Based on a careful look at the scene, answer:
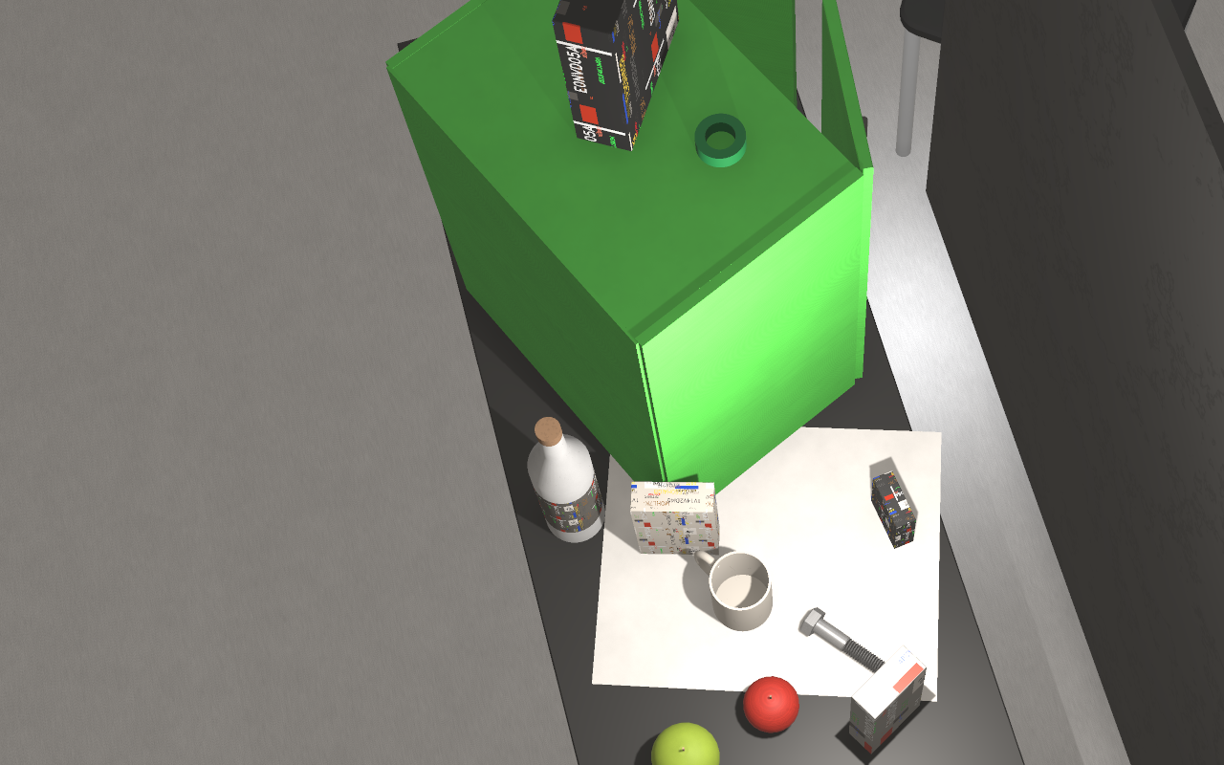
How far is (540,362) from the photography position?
2.70 m

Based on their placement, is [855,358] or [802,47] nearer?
[855,358]

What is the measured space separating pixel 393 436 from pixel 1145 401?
1.49 m

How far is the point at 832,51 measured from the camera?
2.26 m

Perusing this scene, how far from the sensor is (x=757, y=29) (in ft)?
8.12

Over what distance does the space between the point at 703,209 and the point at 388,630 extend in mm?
1626

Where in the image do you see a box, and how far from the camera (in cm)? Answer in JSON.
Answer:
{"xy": [675, 517], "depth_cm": 251.1}

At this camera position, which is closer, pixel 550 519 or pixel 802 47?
pixel 550 519

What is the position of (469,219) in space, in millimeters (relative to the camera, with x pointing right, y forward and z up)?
(-166, 2456, 190)

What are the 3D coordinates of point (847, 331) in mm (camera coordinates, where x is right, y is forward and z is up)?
(283, 2530, 61)

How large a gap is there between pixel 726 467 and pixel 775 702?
30.2 cm

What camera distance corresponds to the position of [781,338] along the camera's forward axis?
2391 millimetres

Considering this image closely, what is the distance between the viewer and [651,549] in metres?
2.63

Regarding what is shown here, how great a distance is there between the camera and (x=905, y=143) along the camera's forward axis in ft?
12.56

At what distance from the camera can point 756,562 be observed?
2.56 metres

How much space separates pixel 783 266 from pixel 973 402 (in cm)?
153.0

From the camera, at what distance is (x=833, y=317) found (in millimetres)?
2458
